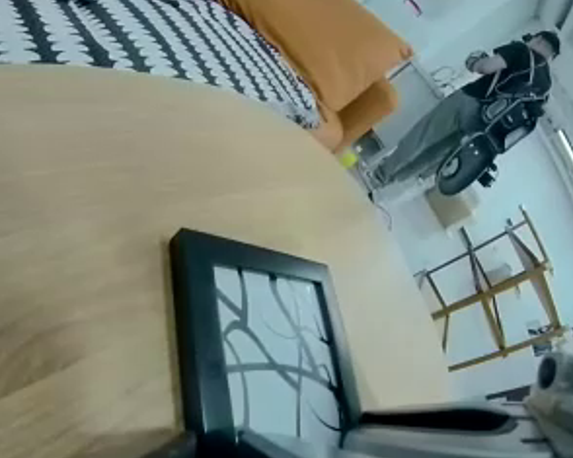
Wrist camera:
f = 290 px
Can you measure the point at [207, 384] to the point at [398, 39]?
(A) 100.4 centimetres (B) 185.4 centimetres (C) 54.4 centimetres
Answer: (A) 100.4 centimetres
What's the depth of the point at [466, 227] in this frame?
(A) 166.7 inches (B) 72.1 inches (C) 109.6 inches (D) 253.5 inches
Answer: (A) 166.7 inches
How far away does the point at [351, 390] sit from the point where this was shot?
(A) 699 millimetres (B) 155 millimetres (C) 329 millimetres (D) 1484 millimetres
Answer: (B) 155 millimetres
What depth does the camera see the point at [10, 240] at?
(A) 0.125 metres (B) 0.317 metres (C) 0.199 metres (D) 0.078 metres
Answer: (D) 0.078 metres
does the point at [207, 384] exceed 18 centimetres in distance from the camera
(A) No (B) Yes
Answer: (A) No
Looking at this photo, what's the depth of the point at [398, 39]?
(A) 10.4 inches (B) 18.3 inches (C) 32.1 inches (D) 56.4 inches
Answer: (C) 32.1 inches
